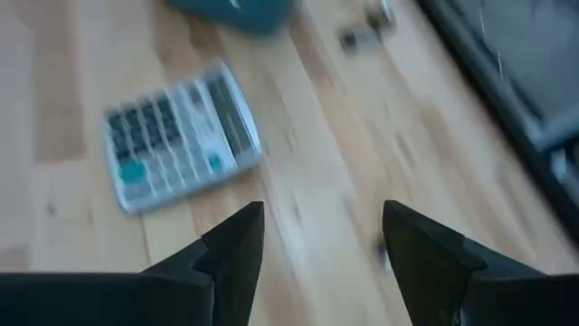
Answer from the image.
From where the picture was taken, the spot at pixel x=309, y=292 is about 27.4 cm away.
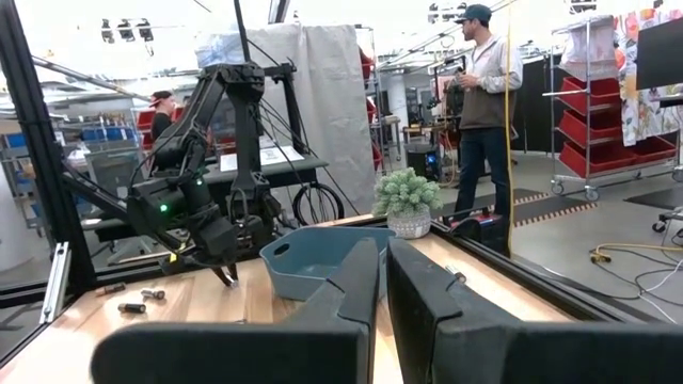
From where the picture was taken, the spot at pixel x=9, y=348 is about 51.2 cm away.
